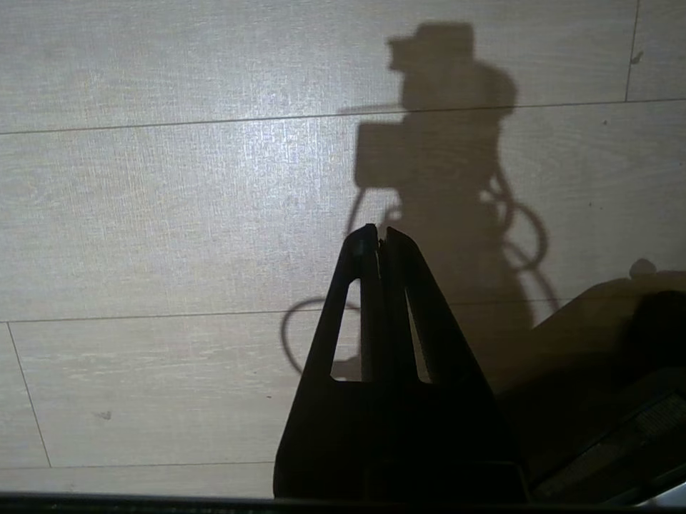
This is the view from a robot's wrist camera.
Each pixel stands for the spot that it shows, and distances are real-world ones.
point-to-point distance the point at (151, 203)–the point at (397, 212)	0.243 m.
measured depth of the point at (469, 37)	0.411 m.
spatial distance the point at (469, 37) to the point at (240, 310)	0.343 m.
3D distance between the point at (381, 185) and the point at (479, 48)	0.148 m.
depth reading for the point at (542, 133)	0.436 m.
